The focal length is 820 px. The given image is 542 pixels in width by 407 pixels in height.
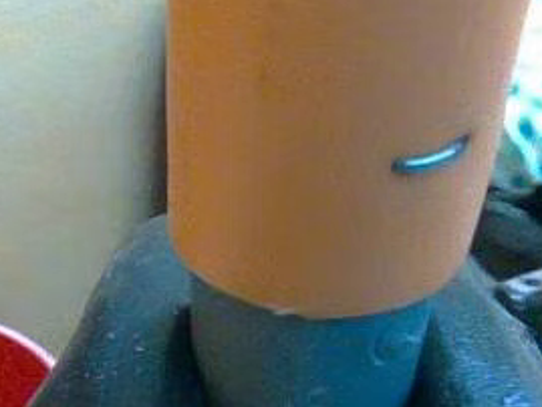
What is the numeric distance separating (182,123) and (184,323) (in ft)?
0.064

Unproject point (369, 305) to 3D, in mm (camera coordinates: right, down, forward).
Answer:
(7, 7, 61)

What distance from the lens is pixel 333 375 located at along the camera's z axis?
0.208 feet

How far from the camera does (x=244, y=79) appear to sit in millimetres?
57

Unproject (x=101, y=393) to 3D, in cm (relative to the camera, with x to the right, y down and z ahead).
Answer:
(-1.3, 1.5, 6.4)

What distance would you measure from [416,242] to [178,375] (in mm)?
22

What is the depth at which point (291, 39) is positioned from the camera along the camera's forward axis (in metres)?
0.057

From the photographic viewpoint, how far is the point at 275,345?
0.204ft

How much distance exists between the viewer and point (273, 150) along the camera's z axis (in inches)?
2.21

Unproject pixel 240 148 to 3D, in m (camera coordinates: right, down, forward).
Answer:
(-0.002, -0.004, 0.057)

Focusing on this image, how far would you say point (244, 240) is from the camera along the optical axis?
0.192 ft

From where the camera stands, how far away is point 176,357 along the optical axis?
67 mm

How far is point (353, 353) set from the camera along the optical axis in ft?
0.205

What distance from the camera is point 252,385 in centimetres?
6.5
